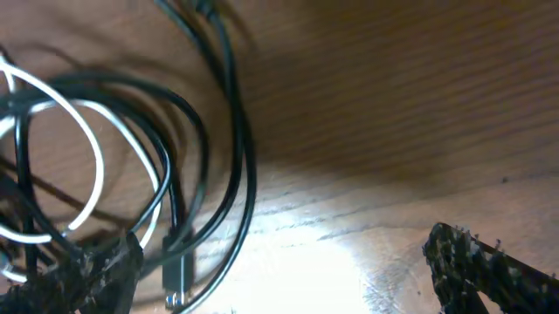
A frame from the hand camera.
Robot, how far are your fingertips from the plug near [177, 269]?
8.3 centimetres.
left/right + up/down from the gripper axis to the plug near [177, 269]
5.4 centimetres to the left and 4.8 centimetres down.
